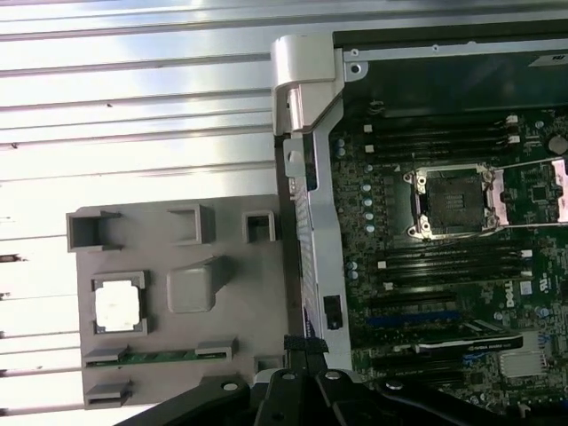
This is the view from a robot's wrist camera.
Check whether the distance from the camera to the black socket at column 448, row 203 is below 30 centimeters.
nope
depth of the cpu at column 121, row 304
Answer in cm. Just the number.
35
how far is the cpu at column 121, row 304 from the black socket at column 448, row 203 in real life
Answer in cm. Just the number.
35
how far point column 508, row 169 from point column 150, row 313
Answer in cm. Just the number.
40
So which is further, point column 459, row 72 or point column 408, row 287?
point column 408, row 287
Depth reading at point column 150, row 313 in cm? Just the number.
36
